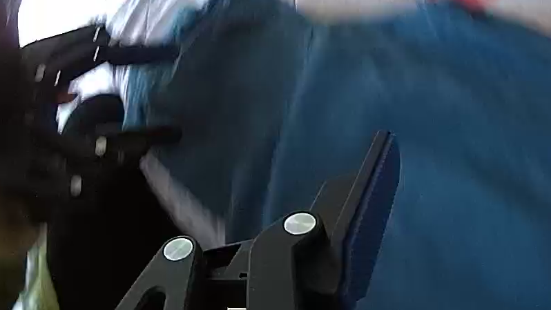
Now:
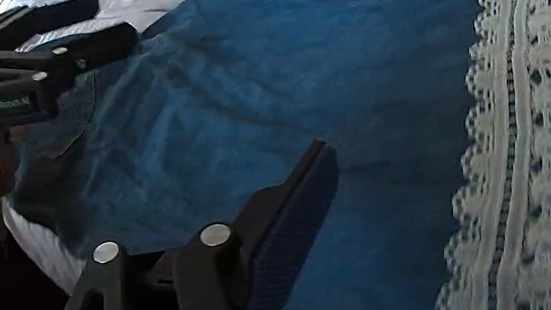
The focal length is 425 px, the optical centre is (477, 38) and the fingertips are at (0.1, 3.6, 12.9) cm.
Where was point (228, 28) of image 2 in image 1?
[511, 75]
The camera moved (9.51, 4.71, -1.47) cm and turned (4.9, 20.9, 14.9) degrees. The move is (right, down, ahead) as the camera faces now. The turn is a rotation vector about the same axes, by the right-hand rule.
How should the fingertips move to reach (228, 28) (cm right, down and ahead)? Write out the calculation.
Same point in image 1: (511, 75)
Lens distortion: too large to triangulate
Depth ≈ 25.2 cm
Right of the camera ≈ -16.8 cm
Down from the camera ≈ -0.7 cm
From the fingertips = (right, down, depth) − fingertips = (-16.8, -0.7, 25.2) − (0.1, 3.6, 12.9) = (-16.9, -4.3, 12.3) cm
Between the fingers? no
